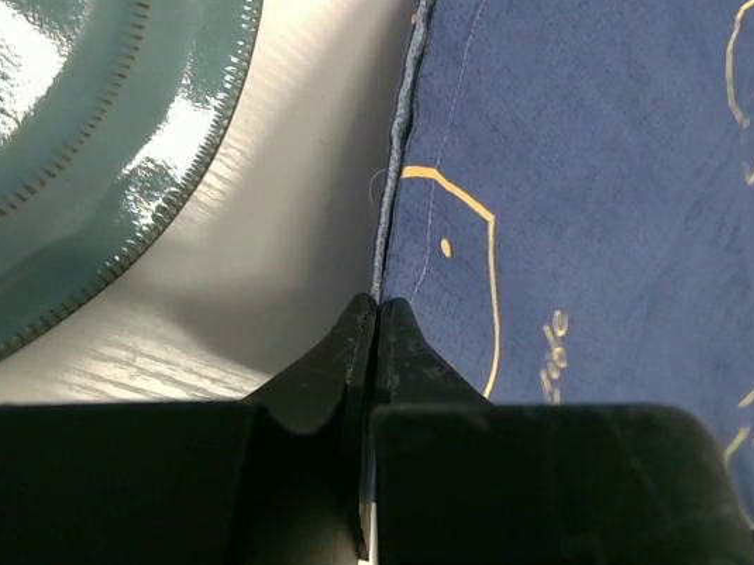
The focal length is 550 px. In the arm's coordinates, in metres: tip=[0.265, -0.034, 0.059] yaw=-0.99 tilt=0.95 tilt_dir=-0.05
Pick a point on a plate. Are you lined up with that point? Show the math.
Plate: at (104, 13)
Spot straight below the gripper: (305, 275)
Offset right in the picture ~ -0.056 m
Offset up in the picture ~ 0.074 m
Picture right, in the arm's axes = (cos(yaw), sin(yaw)) = (cos(-0.99), sin(-0.99)) = (0.549, -0.836)
Picture up, in the arm's axes = (-sin(yaw), cos(yaw)) = (0.836, 0.549)
Move = offset right * picture right + offset up * picture up = -0.056 * (0.549, -0.836) + 0.074 * (0.836, 0.549) = (0.031, 0.087) m
Goal = tip + move = (0.265, -0.034) + (0.031, 0.087) = (0.296, 0.053) m
Length of the move = sqrt(0.031**2 + 0.087**2) = 0.092 m
Lined up (within 0.02 m)? 0.092 >= 0.02, so no
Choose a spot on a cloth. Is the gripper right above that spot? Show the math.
Cloth: at (617, 171)
Spot straight below the gripper: (305, 275)
Offset right in the picture ~ 0.185 m
Offset up in the picture ~ 0.028 m
Picture right, in the arm's axes = (cos(yaw), sin(yaw)) = (cos(-0.99), sin(-0.99)) = (0.549, -0.836)
Picture up, in the arm's axes = (-sin(yaw), cos(yaw)) = (0.836, 0.549)
Move = offset right * picture right + offset up * picture up = 0.185 * (0.549, -0.836) + 0.028 * (0.836, 0.549) = (0.125, -0.139) m
Goal = tip + move = (0.265, -0.034) + (0.125, -0.139) = (0.390, -0.173) m
Length of the move = sqrt(0.125**2 + (-0.139)**2) = 0.187 m
Lined up (within 0.02 m)? 0.187 >= 0.02, so no
